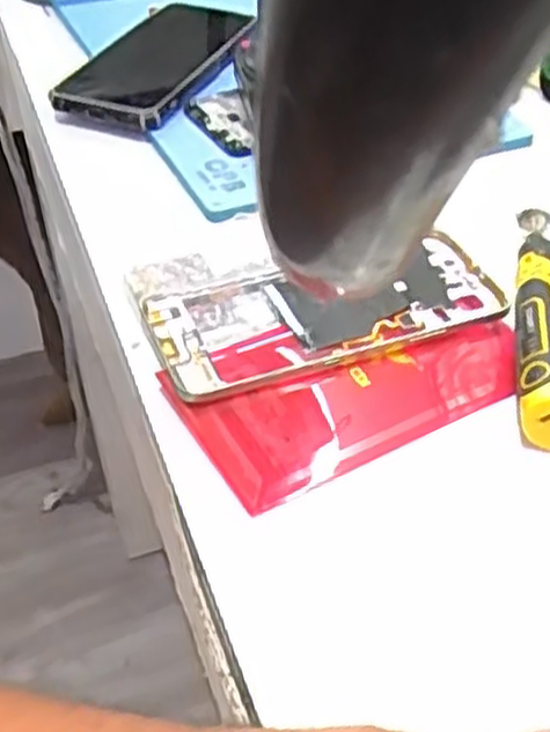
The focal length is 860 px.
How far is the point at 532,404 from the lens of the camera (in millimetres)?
346

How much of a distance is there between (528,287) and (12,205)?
3.170 feet

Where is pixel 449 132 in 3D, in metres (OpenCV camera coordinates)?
(0.012, -0.016, 0.061)

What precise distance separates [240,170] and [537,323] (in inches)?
8.82

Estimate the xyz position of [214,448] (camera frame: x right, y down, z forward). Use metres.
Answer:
(-0.025, 0.035, 0.361)

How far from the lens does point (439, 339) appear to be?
1.315 ft

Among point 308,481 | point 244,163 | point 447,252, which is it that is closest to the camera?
point 308,481

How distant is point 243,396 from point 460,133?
12.47 inches

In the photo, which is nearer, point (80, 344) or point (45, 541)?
point (80, 344)

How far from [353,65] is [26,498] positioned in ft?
4.518

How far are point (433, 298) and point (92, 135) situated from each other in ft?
0.892

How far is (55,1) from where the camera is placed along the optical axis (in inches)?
27.24

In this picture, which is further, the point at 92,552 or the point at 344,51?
the point at 92,552

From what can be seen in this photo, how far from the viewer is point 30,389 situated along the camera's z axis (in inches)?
60.03

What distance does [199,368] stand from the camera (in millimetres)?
380

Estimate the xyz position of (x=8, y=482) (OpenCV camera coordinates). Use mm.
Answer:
(-413, 183, 1352)

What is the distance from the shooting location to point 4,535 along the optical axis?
131.0 centimetres

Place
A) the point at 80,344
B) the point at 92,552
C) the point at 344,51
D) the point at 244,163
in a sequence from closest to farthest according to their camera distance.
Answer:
the point at 344,51 → the point at 244,163 → the point at 80,344 → the point at 92,552

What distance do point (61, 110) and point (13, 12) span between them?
226mm

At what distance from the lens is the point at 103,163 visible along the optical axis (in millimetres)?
580

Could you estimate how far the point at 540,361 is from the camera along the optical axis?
35.6 centimetres

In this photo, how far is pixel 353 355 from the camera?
390 mm

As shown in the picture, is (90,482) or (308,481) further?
(90,482)
